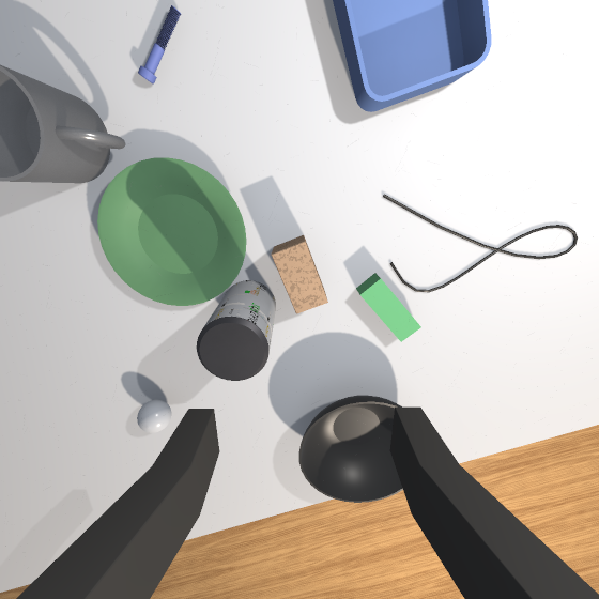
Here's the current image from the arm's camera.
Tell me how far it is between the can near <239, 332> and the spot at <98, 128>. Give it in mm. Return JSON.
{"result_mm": 253}
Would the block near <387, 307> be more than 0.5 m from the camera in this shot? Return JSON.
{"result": false}
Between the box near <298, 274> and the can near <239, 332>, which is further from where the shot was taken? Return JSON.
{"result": "box"}
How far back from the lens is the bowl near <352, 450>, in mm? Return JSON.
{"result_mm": 469}
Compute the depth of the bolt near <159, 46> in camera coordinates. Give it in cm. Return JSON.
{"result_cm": 29.1}
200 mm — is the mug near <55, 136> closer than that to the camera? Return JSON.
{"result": false}
